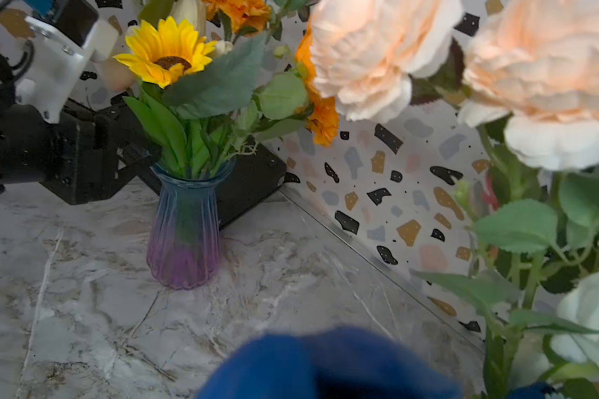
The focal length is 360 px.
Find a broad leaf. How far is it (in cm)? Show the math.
Position in the image: (520, 229)
Endpoints: (473, 225), (556, 225)
Apparent size = 556 - 473 = 83 px
True size: about 3.7 cm
Depth = focal length * true size / apparent size = 360 * 3.7 / 83 = 16.0 cm
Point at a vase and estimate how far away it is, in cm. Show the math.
Position in the image: (183, 252)
Endpoints: (154, 220), (218, 225)
Apparent size = sqrt((218 - 154)^2 + (225 - 220)^2) = 64 px
True size: about 8.3 cm
Depth = focal length * true size / apparent size = 360 * 8.3 / 64 = 46.7 cm
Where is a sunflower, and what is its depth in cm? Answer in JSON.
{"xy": [172, 51], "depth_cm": 32.7}
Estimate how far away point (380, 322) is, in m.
0.607
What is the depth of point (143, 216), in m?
0.601
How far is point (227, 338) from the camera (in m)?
0.516
